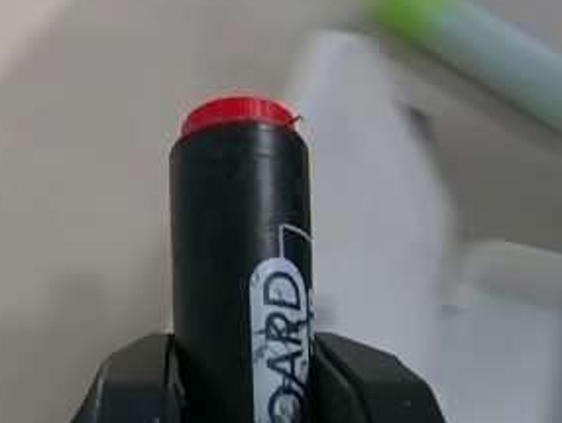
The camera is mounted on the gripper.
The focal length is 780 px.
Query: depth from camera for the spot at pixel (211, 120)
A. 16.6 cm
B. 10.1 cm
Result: B. 10.1 cm
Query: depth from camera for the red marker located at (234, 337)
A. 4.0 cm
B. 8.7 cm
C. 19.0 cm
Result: B. 8.7 cm
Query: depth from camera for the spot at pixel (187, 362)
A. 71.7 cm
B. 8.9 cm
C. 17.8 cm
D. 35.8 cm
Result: B. 8.9 cm
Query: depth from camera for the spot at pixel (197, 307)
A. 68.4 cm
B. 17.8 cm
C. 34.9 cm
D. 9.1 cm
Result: D. 9.1 cm
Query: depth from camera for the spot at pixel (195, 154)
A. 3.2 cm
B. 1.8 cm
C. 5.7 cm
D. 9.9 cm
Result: D. 9.9 cm
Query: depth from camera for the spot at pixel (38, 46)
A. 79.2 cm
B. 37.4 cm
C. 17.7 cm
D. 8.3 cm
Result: B. 37.4 cm
